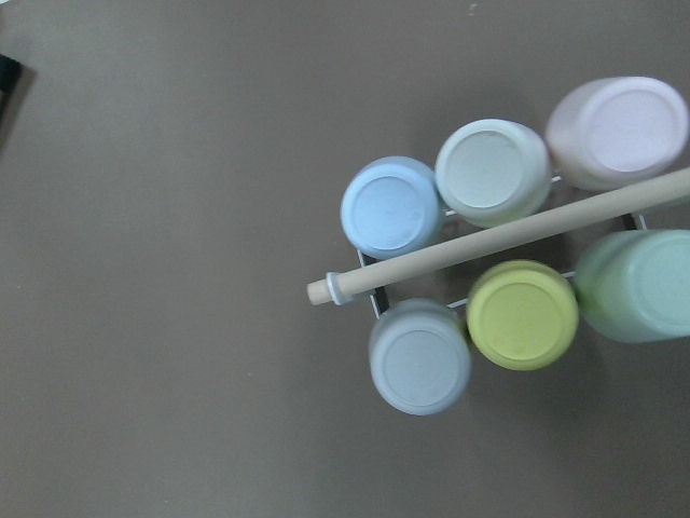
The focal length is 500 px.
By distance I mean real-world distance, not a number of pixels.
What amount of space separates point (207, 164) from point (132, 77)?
0.125 meters

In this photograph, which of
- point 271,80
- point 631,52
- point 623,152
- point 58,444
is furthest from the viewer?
point 58,444

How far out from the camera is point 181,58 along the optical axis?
49.9 centimetres

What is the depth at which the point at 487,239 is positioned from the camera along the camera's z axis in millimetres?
271

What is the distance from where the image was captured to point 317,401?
462 mm

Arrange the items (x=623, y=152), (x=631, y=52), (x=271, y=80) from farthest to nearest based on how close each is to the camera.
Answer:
(x=271, y=80), (x=631, y=52), (x=623, y=152)

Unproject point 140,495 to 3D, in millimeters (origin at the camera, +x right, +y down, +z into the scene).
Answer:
(-202, 230, 493)

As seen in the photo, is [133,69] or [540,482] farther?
[133,69]

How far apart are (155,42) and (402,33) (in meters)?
0.248

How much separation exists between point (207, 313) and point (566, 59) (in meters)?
0.396

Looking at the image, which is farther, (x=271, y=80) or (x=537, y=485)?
(x=271, y=80)

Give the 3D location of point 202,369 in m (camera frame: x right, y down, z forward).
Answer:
(-0.138, 0.104, 0.484)

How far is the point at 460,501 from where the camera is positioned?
1.424 feet

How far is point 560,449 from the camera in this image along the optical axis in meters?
0.420

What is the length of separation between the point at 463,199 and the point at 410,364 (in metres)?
0.100

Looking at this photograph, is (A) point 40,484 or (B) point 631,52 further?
(A) point 40,484

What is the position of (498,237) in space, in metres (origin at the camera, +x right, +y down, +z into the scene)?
(0.082, -0.013, 0.269)

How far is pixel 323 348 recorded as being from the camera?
462mm

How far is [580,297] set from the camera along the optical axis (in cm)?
32.9

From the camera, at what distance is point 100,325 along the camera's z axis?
0.507 metres

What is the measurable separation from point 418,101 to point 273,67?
0.144 meters

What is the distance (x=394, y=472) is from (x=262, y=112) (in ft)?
1.159

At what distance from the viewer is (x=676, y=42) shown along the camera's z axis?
1.351 feet
